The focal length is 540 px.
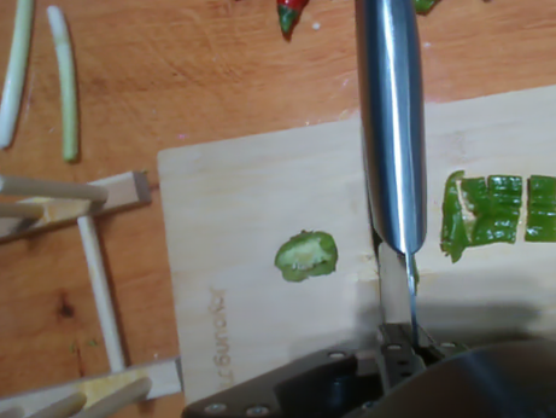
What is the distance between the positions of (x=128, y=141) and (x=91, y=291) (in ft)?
0.322

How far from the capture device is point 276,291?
12.43 inches

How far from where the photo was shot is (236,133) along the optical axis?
34.2 centimetres

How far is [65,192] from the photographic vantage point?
11.46 inches

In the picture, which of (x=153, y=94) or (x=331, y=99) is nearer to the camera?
(x=331, y=99)

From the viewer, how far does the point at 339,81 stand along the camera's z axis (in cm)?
33.1

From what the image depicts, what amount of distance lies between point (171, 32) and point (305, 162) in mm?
125

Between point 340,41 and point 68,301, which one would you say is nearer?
point 340,41

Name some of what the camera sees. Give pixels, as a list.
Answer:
- knife (391, 125)

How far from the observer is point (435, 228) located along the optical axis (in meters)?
0.299

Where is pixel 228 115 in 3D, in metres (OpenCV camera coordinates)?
(-0.031, -0.058, 0.343)

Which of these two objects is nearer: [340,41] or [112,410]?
[112,410]

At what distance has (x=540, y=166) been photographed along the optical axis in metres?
0.291

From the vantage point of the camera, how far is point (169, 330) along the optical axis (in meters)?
0.345

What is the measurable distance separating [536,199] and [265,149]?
6.03 inches

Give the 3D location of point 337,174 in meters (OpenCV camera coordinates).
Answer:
(0.034, -0.020, 0.312)

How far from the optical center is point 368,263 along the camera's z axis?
30.6 centimetres

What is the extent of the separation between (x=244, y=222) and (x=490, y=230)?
5.46 inches
